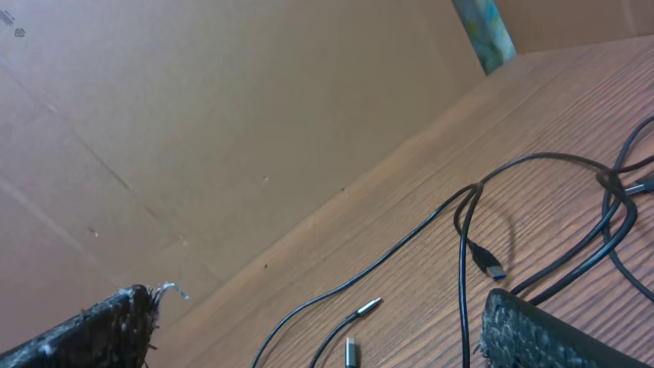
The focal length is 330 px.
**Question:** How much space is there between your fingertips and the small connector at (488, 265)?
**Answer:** About 0.258 m.

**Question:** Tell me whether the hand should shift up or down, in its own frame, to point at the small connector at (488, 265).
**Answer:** Down.

